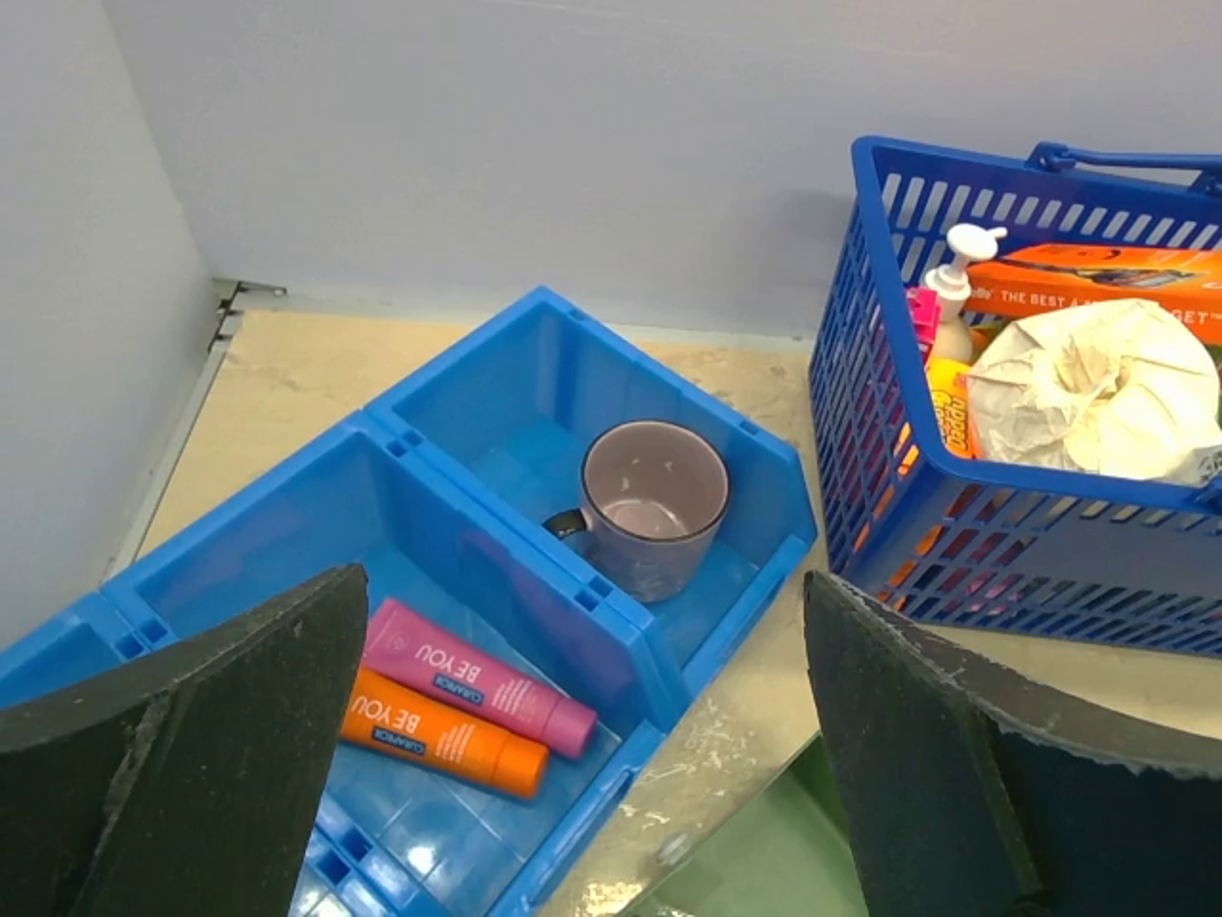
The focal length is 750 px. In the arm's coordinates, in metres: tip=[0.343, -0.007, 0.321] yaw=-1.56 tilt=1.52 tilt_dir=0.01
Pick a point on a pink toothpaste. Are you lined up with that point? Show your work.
Pink toothpaste: pixel (409, 650)
Where the gripper would land if it went straight down: (547, 857)
Gap right in the picture ≈ -0.086 m
Gap up in the picture ≈ 0.113 m
Picture right, in the arm's axes = (cos(yaw), sin(yaw)) = (cos(-1.56), sin(-1.56)) = (0.011, -1.000)
Picture up, in the arm's axes = (-sin(yaw), cos(yaw)) = (1.000, 0.011)
Move = gap right · picture right + gap up · picture up = -0.086 · (0.011, -1.000) + 0.113 · (1.000, 0.011) = (0.112, 0.087) m
Target = tip + move = (0.343, -0.007) + (0.112, 0.087) = (0.455, 0.080) m
Length of the move = √(0.112² + 0.087²) = 0.142 m
Lined up (within 0.02 m)? 0.142 ≥ 0.02, so no
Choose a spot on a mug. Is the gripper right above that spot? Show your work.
Mug: pixel (655, 482)
Where the gripper would land if it went straight down: (547, 857)
Gap right in the picture ≈ 0.058 m
Gap up in the picture ≈ 0.227 m
Picture right, in the arm's axes = (cos(yaw), sin(yaw)) = (cos(-1.56), sin(-1.56)) = (0.011, -1.000)
Picture up, in the arm's axes = (-sin(yaw), cos(yaw)) = (1.000, 0.011)
Move = gap right · picture right + gap up · picture up = 0.058 · (0.011, -1.000) + 0.227 · (1.000, 0.011) = (0.228, -0.056) m
Target = tip + move = (0.343, -0.007) + (0.228, -0.056) = (0.571, -0.063) m
Length of the move = √(0.228² + (-0.056)²) = 0.235 m
Lined up (within 0.02 m)? 0.235 ≥ 0.02, so no
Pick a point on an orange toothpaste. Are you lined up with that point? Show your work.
Orange toothpaste: pixel (396, 721)
Where the gripper would land if it went straight down: (547, 857)
Gap right in the picture ≈ -0.084 m
Gap up in the picture ≈ 0.069 m
Picture right, in the arm's axes = (cos(yaw), sin(yaw)) = (cos(-1.56), sin(-1.56)) = (0.011, -1.000)
Picture up, in the arm's axes = (-sin(yaw), cos(yaw)) = (1.000, 0.011)
Move = gap right · picture right + gap up · picture up = -0.084 · (0.011, -1.000) + 0.069 · (1.000, 0.011) = (0.068, 0.085) m
Target = tip + move = (0.343, -0.007) + (0.068, 0.085) = (0.411, 0.078) m
Length of the move = √(0.068² + 0.085²) = 0.109 m
Lined up (within 0.02 m)? 0.109 ≥ 0.02, so no
